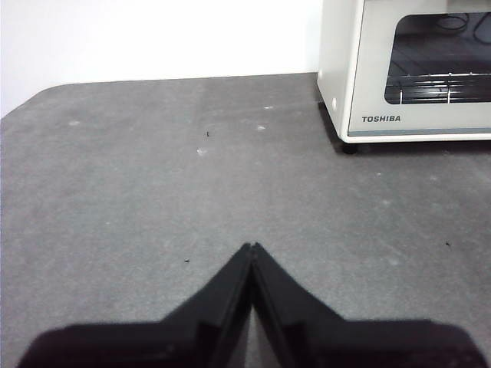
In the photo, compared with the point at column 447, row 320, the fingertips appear higher.
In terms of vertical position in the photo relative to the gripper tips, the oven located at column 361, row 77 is further up.
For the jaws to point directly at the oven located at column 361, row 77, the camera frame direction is up.
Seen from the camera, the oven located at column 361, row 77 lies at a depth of 35.4cm.
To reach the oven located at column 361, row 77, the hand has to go right.
